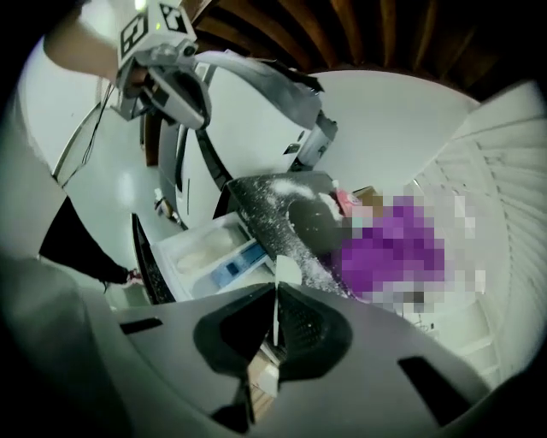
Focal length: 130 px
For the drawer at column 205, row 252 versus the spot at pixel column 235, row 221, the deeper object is the spot at pixel column 235, row 221.
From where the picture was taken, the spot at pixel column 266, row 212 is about twenty-one centimetres away.
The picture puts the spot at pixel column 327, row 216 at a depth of thirty-three centimetres.
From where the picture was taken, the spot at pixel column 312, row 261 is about twenty centimetres away.
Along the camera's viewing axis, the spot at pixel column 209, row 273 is seventeen centimetres out.
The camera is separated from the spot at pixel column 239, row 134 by thirty-five centimetres.
